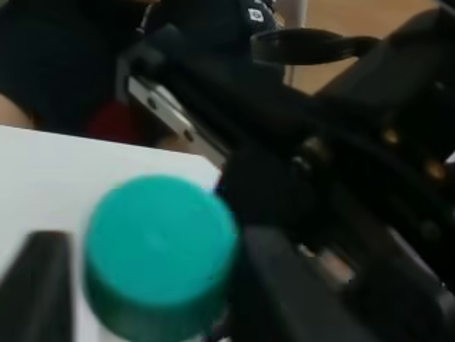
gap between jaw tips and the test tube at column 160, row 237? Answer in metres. ~0.014 metres
